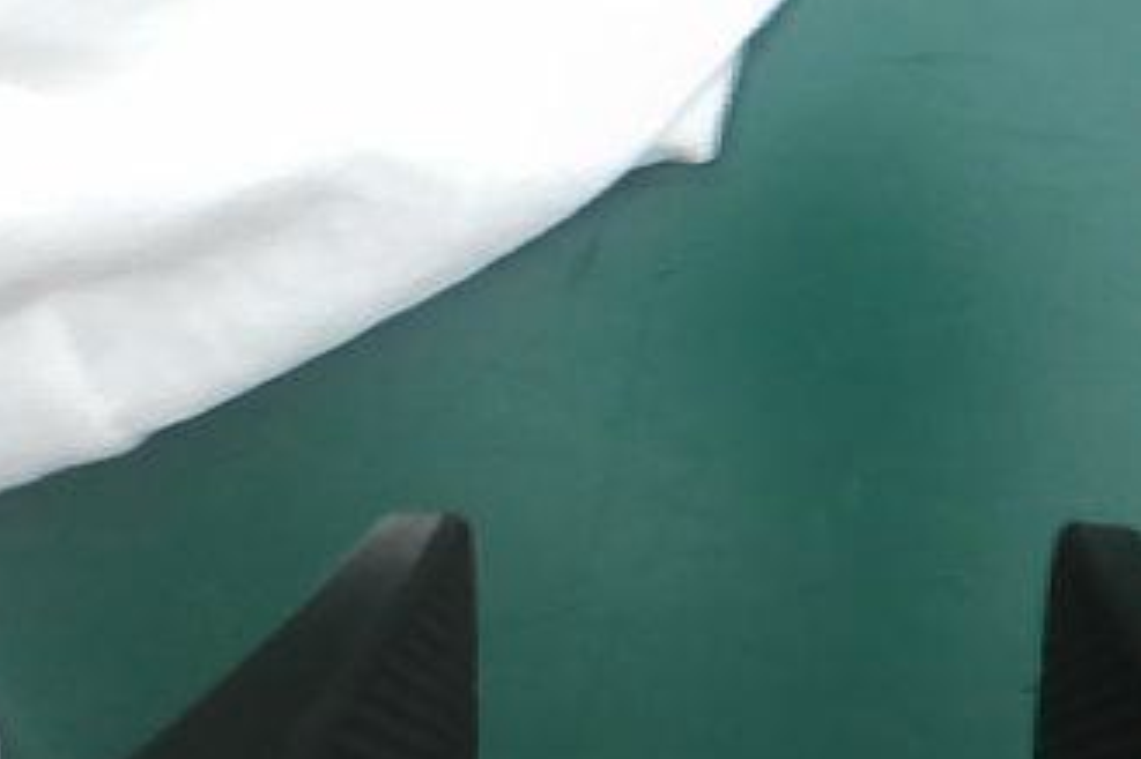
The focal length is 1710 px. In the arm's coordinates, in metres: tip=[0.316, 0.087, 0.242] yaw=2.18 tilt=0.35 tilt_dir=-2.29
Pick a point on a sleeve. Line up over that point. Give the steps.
Sleeve: pixel (289, 133)
Where the gripper would land: (825, 367)
Error right in the picture ≈ -0.088 m
Error up in the picture ≈ 0.036 m
Picture right, in the arm's axes = (cos(yaw), sin(yaw)) = (cos(2.18), sin(2.18)) = (-0.572, 0.820)
Picture up, in the arm's axes = (-sin(yaw), cos(yaw)) = (-0.820, -0.572)
Move = error right · picture right + error up · picture up = -0.088 · (-0.572, 0.820) + 0.036 · (-0.820, -0.572) = (0.021, -0.093) m
Target = tip + move = (0.316, 0.087) + (0.021, -0.093) = (0.337, -0.006) m
Length of the move = √(0.021² + (-0.093)²) = 0.095 m
Already lined up (within 0.02 m)? 0.095 ≥ 0.02, so no
